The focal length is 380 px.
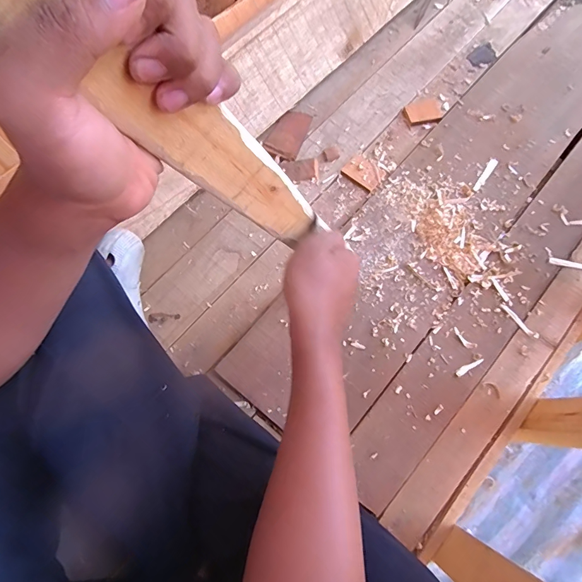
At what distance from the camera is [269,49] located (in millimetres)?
619

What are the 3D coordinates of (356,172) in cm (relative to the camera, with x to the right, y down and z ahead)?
(10.9, -19.6, 63.4)

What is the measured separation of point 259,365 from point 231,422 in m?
0.108

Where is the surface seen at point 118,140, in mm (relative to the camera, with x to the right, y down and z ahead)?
(-78, -69, 175)

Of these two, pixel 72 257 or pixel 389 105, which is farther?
pixel 389 105

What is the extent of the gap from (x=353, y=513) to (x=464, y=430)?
30.2cm

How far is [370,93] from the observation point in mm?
687

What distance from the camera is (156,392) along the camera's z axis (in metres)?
0.407

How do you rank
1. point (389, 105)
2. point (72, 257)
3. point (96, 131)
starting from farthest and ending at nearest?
point (389, 105) → point (72, 257) → point (96, 131)

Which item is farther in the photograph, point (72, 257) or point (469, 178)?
point (469, 178)

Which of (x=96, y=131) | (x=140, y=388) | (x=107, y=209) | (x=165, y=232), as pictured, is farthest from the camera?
(x=165, y=232)

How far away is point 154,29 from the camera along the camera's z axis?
0.529 ft

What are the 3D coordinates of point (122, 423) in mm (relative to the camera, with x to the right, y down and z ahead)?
(-172, 136, 393)

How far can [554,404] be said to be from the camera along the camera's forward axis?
496mm

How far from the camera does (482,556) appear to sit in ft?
1.329

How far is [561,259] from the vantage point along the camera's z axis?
58.4cm

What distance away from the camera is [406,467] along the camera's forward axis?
50.6 cm

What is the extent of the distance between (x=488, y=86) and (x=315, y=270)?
600mm

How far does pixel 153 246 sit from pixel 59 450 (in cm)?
31.6

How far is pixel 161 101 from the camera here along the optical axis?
0.186 metres

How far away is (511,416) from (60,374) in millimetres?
549

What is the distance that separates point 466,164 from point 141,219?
1.737ft

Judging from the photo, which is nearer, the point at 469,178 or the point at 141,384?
the point at 141,384
